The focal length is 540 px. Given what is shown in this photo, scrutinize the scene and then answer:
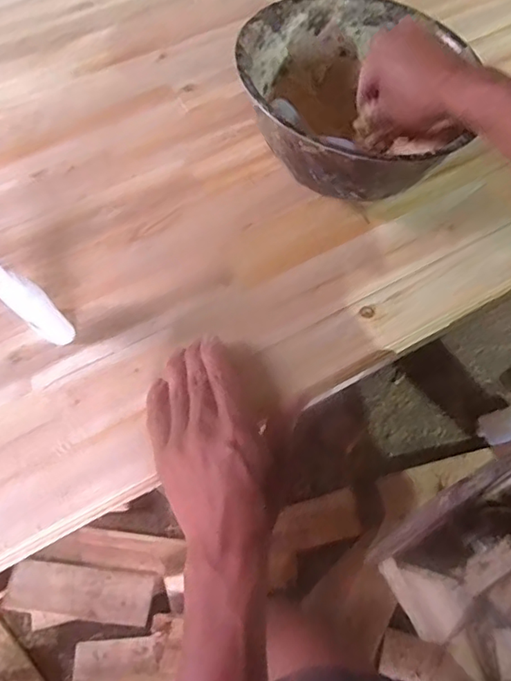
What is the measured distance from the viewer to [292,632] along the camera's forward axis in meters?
0.67

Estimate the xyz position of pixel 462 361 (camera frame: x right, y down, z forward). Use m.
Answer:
(0.358, 0.036, 0.900)

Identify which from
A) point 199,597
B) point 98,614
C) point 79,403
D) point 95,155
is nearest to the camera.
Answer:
point 199,597

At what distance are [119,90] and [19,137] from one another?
126mm

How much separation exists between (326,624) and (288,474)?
20.9 centimetres

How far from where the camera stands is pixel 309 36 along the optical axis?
54.9cm

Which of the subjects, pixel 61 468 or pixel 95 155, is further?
pixel 95 155

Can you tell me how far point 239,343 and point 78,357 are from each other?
141mm

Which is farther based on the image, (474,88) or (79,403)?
(79,403)

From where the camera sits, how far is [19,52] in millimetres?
708

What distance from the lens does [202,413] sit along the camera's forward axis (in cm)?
42.6

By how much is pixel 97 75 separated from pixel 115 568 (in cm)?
64.8

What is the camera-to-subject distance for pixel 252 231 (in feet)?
1.74

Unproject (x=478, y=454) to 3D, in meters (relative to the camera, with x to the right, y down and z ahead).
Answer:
(0.340, 0.173, 0.798)

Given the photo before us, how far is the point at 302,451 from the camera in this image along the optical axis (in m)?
0.84

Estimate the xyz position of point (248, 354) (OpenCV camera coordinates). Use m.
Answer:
(-0.004, 0.012, 0.479)

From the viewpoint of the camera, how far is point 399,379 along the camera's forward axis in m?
0.87

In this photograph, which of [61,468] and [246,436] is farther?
[61,468]

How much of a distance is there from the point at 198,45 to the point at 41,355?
1.391 ft

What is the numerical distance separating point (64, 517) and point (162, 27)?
1.953 ft

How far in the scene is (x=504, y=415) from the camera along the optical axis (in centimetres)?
83.9

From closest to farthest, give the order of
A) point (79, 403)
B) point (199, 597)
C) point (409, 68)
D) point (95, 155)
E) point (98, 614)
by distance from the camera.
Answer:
1. point (199, 597)
2. point (409, 68)
3. point (79, 403)
4. point (95, 155)
5. point (98, 614)

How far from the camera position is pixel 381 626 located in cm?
72.7
